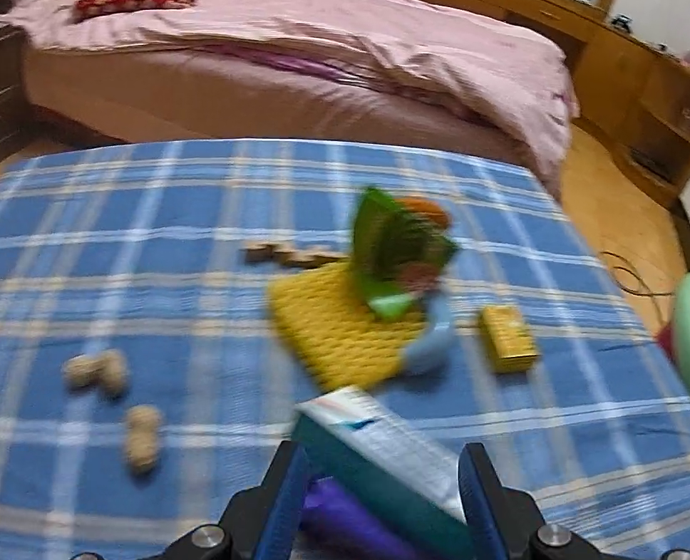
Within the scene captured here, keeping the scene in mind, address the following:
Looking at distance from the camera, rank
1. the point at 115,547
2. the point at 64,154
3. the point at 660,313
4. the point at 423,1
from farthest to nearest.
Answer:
1. the point at 423,1
2. the point at 660,313
3. the point at 64,154
4. the point at 115,547

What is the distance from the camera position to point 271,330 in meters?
0.241

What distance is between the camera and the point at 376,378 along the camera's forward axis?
0.218 metres

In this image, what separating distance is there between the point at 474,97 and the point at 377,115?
0.198 metres

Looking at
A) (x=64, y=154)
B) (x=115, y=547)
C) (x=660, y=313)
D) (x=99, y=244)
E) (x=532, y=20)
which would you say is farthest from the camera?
(x=532, y=20)

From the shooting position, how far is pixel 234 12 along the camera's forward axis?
115.4 centimetres

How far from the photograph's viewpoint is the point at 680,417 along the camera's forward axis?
0.231 metres

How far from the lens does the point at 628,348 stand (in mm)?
274

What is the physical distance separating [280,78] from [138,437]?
35.72 inches

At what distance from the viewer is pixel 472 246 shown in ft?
1.071

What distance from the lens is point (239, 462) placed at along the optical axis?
0.183 m

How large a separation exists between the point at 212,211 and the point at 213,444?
182mm

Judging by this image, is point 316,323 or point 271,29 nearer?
point 316,323

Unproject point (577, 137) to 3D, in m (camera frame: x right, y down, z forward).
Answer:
(1.456, -0.968, 2.442)

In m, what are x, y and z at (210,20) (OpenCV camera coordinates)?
(-0.387, -0.737, 1.037)

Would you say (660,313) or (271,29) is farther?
(660,313)

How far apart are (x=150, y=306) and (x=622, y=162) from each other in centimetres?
274.0

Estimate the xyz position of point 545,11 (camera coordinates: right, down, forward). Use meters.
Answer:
(1.276, -1.888, 2.352)

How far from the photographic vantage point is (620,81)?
2.215 metres

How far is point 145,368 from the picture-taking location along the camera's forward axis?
0.210 m

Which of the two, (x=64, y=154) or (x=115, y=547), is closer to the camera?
(x=115, y=547)

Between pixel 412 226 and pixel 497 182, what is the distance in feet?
0.754

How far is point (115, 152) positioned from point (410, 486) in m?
0.386
